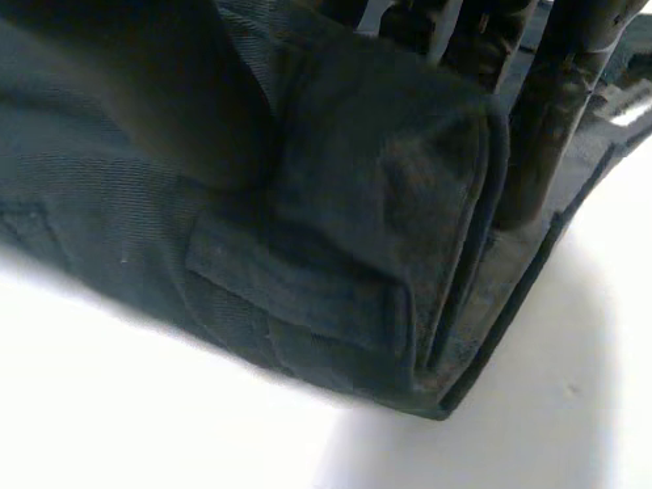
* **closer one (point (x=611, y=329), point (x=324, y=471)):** point (x=324, y=471)
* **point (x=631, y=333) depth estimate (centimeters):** 14.8
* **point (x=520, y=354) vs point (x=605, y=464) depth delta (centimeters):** 2.2
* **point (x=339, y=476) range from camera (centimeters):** 12.5
